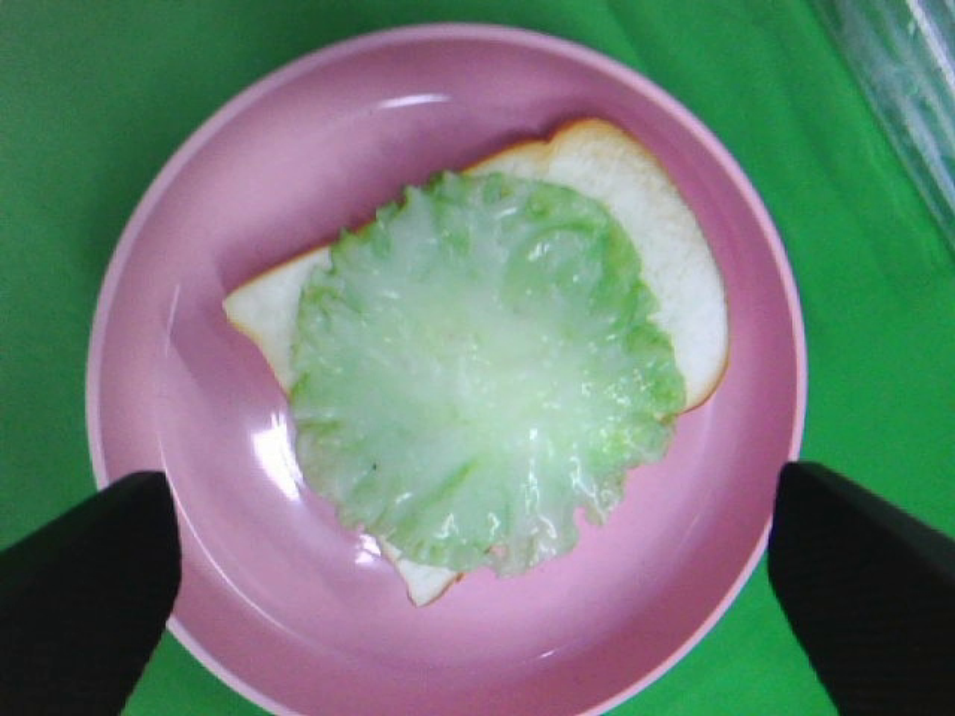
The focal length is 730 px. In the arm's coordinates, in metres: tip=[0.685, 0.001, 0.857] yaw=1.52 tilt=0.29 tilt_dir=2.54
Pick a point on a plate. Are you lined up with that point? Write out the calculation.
Plate: at (290, 604)
Where the gripper would land: (418, 400)
Offset right in the image ≈ -0.037 m
Offset up in the image ≈ -0.067 m
Image right, in the arm's axes = (cos(yaw), sin(yaw)) = (cos(1.52), sin(1.52)) = (0.051, 0.999)
Image up, in the arm's axes = (-sin(yaw), cos(yaw)) = (-0.999, 0.051)
Move = offset right × image right + offset up × image up = -0.037 × (0.051, 0.999) + (-0.067) × (-0.999, 0.051) = (0.065, -0.040) m
New position = tip + move = (0.685, 0.001) + (0.065, -0.040) = (0.750, -0.039) m
Distance to move = √(0.065² + (-0.040)²) = 0.076 m
Lined up (within 0.02 m)? 0.076 ≥ 0.02, so no
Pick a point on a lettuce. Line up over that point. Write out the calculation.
Lettuce: at (488, 376)
Where the gripper would land: (418, 400)
Offset right in the image ≈ 0.021 m
Offset up in the image ≈ 0.007 m
Image right, in the arm's axes = (cos(yaw), sin(yaw)) = (cos(1.52), sin(1.52)) = (0.051, 0.999)
Image up, in the arm's axes = (-sin(yaw), cos(yaw)) = (-0.999, 0.051)
Move = offset right × image right + offset up × image up = 0.021 × (0.051, 0.999) + 0.007 × (-0.999, 0.051) = (-0.006, 0.021) m
New position = tip + move = (0.685, 0.001) + (-0.006, 0.021) = (0.679, 0.022) m
Distance to move = √((-0.006)² + 0.021²) = 0.022 m
Lined up to begin with (within 0.02 m)? 0.022 ≥ 0.02, so no
